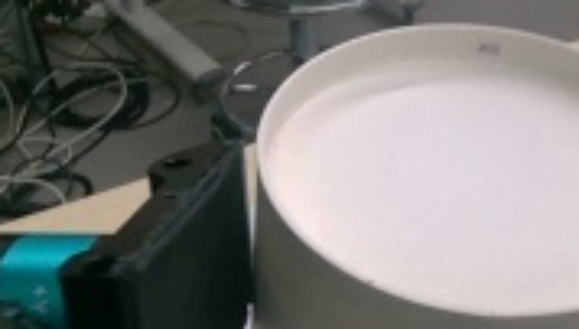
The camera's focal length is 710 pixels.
true distance the top cup seen at (473, 278) to the spot at pixel (278, 131) (feet) ... 0.1
the spot at pixel (213, 262) camera depth (feet) ... 0.3
the spot at pixel (213, 262) distance from the spot at pixel (271, 70) (feet) ... 5.0
the spot at pixel (27, 66)–the spot at pixel (89, 17) distance (feet) ... 1.2
Euclidean distance the spot at pixel (4, 135) to the spot at pixel (248, 30) (feet) ... 2.0
